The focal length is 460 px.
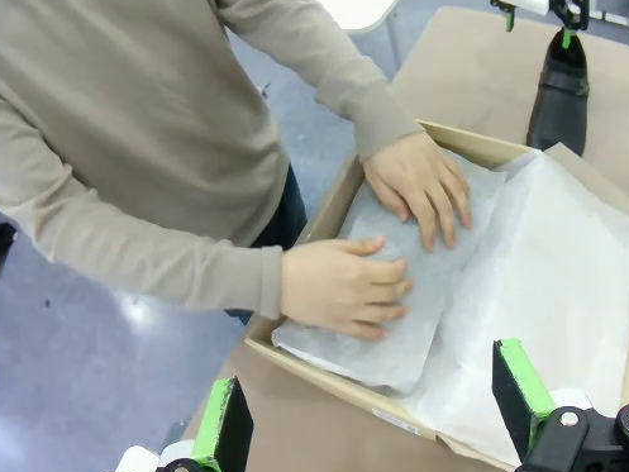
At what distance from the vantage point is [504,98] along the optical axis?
2.229ft

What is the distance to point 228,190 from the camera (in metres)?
0.657

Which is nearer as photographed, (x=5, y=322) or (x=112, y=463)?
(x=112, y=463)

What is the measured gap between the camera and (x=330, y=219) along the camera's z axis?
1.789 feet

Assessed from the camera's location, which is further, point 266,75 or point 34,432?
point 266,75

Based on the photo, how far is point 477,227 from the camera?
489mm

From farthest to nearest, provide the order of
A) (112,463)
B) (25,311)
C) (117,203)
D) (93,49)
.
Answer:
(25,311), (112,463), (117,203), (93,49)

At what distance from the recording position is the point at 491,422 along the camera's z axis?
0.377 metres

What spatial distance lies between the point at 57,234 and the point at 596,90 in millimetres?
805

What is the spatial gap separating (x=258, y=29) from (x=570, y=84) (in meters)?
0.433

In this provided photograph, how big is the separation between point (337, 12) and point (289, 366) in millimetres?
773

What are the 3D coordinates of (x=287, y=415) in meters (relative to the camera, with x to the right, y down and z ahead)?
(-0.033, 0.219, 0.531)

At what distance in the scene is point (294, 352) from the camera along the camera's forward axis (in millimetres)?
463

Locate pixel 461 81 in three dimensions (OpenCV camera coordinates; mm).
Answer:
(247, -260, 719)

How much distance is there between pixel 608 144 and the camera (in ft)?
1.930

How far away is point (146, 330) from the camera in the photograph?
1797mm

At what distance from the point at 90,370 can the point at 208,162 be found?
158.5 cm

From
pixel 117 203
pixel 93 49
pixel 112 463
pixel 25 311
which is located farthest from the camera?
pixel 25 311

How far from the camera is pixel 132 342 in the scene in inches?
70.44

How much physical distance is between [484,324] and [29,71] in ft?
1.655

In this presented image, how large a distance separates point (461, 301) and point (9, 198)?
0.475 m

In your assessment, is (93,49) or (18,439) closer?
(93,49)

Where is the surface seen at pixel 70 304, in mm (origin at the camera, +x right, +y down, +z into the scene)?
(-1176, 334, 1988)
